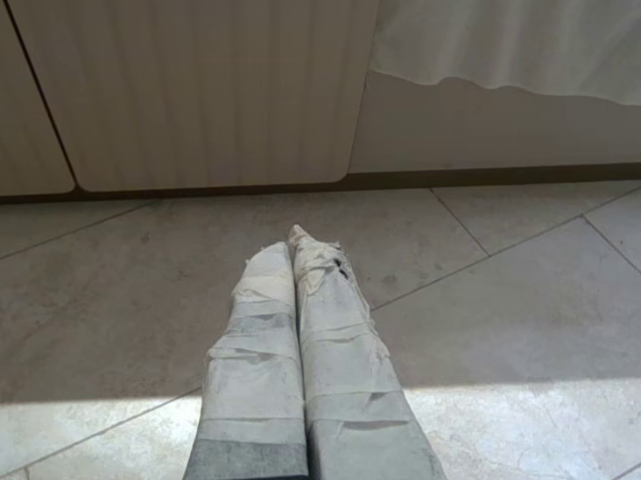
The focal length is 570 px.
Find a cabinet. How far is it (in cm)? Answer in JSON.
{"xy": [201, 76], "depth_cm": 71.8}
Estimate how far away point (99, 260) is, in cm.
88.8
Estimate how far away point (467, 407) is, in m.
0.748
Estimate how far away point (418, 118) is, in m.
0.812
